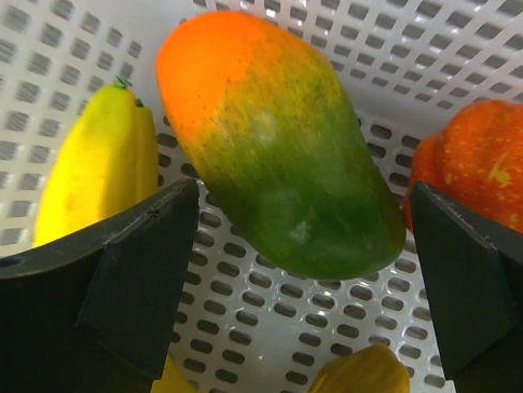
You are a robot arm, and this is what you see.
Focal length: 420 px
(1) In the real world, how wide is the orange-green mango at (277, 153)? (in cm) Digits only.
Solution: 6.1
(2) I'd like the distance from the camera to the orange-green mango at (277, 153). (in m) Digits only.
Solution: 0.140
